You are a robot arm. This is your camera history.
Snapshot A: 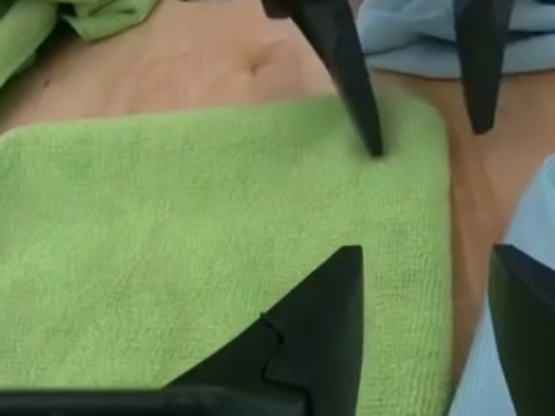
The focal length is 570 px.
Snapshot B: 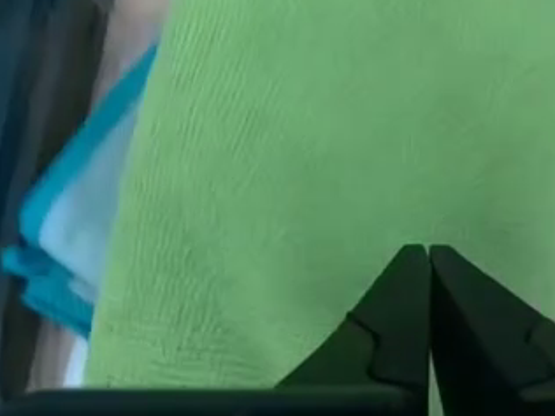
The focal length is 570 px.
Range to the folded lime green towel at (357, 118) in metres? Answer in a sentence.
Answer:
The folded lime green towel at (357, 118) has a depth from the camera of 0.128 m.
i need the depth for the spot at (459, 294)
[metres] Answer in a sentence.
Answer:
From the viewpoint of this photo, the spot at (459, 294) is 0.080 m away.
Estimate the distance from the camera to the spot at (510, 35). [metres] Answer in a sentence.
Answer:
Relative to the camera, the spot at (510, 35) sits at a depth of 0.121 m.
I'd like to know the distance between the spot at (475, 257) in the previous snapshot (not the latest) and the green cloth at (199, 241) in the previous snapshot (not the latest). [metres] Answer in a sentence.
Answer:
The spot at (475, 257) in the previous snapshot (not the latest) and the green cloth at (199, 241) in the previous snapshot (not the latest) sit about 0.102 m from each other.
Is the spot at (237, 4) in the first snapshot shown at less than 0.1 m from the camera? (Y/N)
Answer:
N
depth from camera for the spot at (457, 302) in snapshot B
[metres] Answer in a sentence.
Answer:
The spot at (457, 302) in snapshot B sits 0.078 m from the camera.
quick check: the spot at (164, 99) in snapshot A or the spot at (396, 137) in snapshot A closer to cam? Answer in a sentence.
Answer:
Between the spot at (164, 99) in snapshot A and the spot at (396, 137) in snapshot A, the one that comes first in depth is the spot at (396, 137) in snapshot A.
